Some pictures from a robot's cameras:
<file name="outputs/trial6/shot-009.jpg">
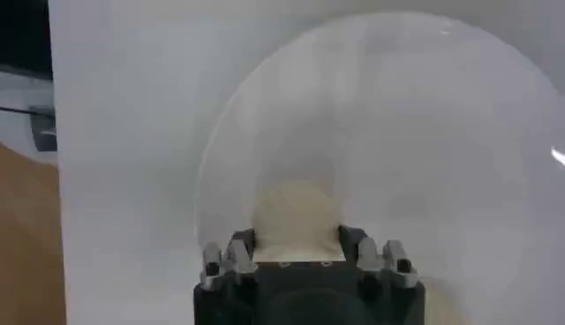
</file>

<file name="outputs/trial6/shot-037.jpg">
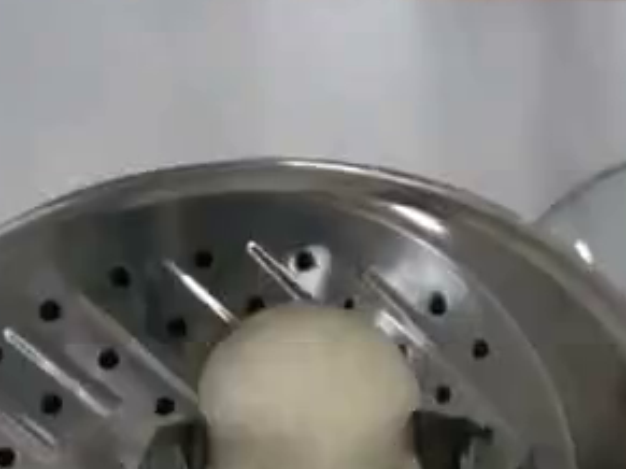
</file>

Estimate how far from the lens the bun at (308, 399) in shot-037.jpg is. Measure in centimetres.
I'd estimate 19.6 cm.
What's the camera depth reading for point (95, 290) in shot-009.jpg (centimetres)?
About 24.6 cm from the camera.
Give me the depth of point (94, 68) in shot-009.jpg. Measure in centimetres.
It's 24.7 cm away.
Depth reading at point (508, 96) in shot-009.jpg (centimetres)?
I'd estimate 22.8 cm.
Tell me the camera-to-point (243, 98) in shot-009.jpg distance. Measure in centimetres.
Estimated at 22.2 cm.
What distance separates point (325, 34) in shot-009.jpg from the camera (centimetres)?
22.0 cm.
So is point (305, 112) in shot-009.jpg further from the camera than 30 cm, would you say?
Nope
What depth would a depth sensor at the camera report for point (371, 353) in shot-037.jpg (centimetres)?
Roughly 20.5 cm from the viewpoint.
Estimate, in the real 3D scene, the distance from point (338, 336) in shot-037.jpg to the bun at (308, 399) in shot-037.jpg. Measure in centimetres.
It comes to 2.1 cm.
